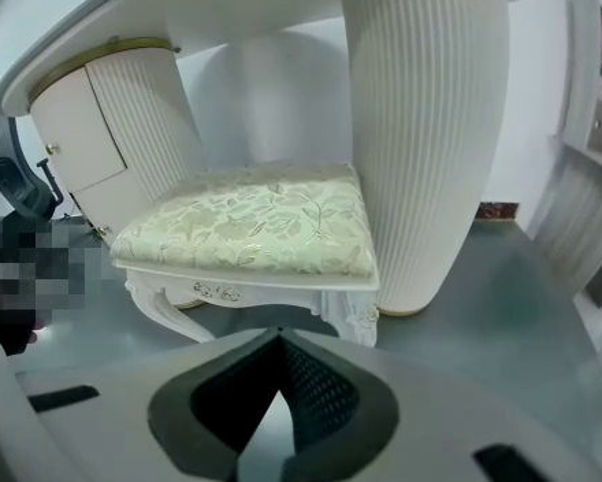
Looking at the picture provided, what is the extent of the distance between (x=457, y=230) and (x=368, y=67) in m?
0.341

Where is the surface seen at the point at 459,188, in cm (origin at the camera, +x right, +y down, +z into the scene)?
(27.5, -8.7, 31.0)

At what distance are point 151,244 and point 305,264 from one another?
17.6cm

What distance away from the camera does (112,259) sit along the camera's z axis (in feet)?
0.725

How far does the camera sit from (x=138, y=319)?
0.604 meters

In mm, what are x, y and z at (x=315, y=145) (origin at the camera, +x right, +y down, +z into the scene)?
(60, -364, 749)

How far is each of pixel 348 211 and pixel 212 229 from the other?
0.139m

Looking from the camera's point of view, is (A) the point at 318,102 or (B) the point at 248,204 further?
(A) the point at 318,102

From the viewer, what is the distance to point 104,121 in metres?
0.262

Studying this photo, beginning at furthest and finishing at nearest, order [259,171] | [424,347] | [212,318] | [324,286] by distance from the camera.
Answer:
1. [212,318]
2. [424,347]
3. [259,171]
4. [324,286]

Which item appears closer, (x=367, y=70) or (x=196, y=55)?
(x=367, y=70)

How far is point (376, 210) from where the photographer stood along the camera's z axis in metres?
0.394

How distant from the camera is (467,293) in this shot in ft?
1.830

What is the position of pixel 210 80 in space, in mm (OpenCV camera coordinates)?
(-314, -578, 575)

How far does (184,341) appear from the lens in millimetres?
539

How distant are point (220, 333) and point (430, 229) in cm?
59.3

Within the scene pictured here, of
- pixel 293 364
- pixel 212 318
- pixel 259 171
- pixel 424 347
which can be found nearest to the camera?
pixel 293 364

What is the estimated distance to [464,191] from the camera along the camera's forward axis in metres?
0.312

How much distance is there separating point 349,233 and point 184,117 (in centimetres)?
46.1

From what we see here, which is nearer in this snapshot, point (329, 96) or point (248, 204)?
point (248, 204)

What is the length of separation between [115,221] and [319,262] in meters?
0.492

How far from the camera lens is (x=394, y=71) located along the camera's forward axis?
24.1 centimetres

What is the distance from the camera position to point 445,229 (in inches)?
14.47
